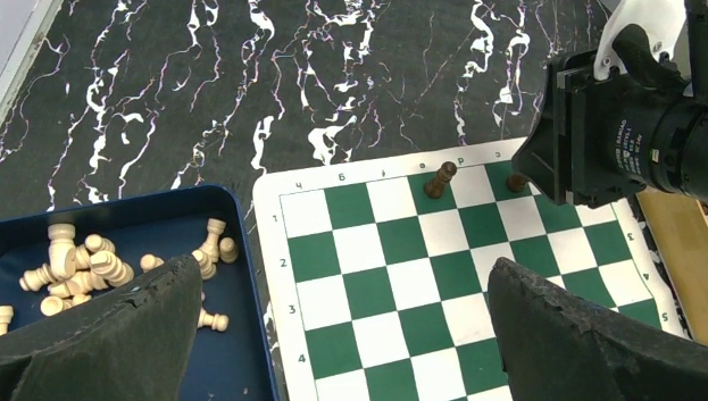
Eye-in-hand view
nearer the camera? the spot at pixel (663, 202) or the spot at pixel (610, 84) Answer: spot at pixel (610, 84)
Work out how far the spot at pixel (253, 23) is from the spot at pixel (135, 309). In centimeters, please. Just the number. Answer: 41.2
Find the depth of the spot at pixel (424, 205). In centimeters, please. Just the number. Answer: 42.1
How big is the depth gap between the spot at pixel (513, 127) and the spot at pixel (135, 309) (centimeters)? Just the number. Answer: 36.3
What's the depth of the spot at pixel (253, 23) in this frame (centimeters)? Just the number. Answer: 46.5
